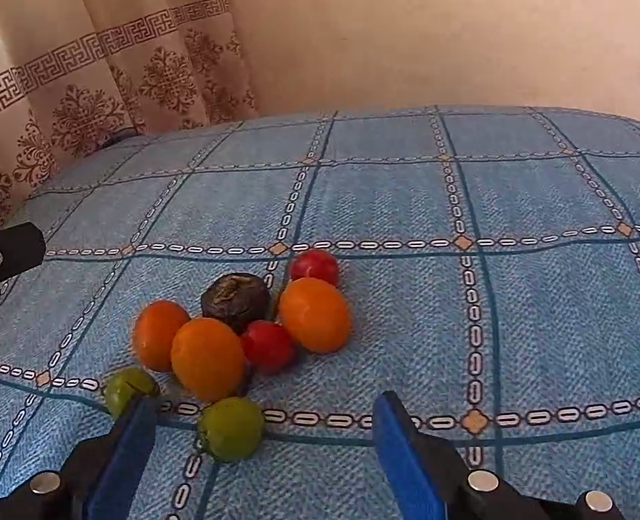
Estimate how far point (419, 228) lies from point (449, 347) in the physical scene. Measure in cm. 10.4 cm
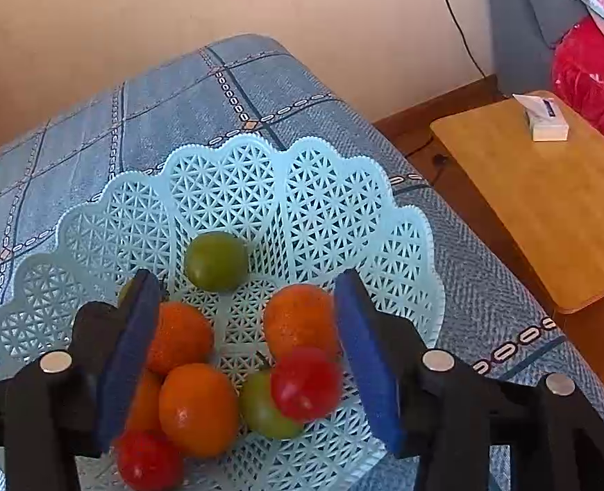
Estimate how far point (326, 114) lies from point (87, 423) in the physical scene. Measure in cm. 29.9 cm
